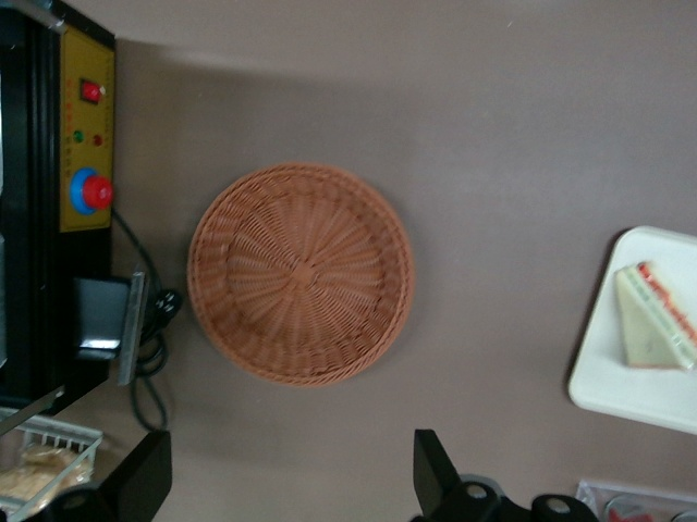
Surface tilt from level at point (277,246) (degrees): 2
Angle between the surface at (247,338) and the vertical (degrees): 44
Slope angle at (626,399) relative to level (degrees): 1
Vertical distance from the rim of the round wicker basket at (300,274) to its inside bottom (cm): 4
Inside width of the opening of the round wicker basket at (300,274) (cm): 27
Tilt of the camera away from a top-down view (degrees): 9
